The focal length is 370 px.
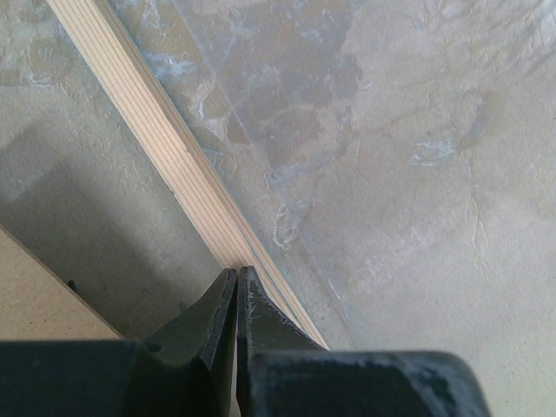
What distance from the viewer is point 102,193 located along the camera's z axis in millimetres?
157

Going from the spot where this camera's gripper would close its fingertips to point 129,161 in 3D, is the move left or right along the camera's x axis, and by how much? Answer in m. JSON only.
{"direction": "left", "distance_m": 0.049}

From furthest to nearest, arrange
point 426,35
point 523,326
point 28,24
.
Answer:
point 523,326 → point 426,35 → point 28,24

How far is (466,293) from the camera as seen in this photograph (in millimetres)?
191

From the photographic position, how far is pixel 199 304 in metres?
0.101

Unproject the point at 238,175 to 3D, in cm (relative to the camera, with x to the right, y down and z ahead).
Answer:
(-1.8, -1.5, 16.6)

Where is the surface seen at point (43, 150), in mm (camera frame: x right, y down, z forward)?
(-99, -24, 151)

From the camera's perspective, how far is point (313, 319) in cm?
17.9

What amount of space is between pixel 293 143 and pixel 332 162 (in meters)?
0.020

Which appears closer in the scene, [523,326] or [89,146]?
[89,146]

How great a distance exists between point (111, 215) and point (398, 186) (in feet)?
0.432

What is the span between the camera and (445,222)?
185 millimetres

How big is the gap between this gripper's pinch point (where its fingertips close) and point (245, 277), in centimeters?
2.0

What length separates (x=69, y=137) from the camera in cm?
15.3

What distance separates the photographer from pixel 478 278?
0.191 m

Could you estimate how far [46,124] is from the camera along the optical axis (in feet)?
0.494

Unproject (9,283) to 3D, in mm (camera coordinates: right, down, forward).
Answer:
(-81, 23, 108)

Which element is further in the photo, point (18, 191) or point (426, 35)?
point (426, 35)

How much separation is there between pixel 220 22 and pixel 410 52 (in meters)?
0.088

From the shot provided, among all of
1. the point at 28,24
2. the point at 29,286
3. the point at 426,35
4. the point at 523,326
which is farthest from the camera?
the point at 523,326

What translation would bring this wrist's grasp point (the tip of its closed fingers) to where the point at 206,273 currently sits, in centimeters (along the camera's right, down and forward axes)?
(-1.7, 0.3, 2.0)

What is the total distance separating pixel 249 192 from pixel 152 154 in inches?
1.79

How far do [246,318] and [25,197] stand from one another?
0.120m

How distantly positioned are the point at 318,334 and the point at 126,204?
0.351ft

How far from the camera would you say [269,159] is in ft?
0.551

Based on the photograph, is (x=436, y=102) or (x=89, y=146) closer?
(x=89, y=146)

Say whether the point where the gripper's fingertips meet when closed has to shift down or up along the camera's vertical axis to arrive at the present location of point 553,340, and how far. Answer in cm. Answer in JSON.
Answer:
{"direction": "down", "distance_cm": 4.4}
